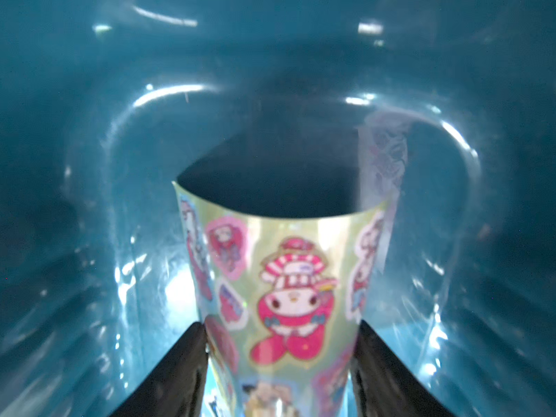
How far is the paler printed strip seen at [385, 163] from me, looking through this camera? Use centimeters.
Close to 7.6 centimetres.
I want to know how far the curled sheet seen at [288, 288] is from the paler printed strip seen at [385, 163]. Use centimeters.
Roughly 4.8 centimetres.
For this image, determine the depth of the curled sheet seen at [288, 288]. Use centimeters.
Around 6.5 centimetres.
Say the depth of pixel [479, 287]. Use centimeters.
It's about 8.4 centimetres away.
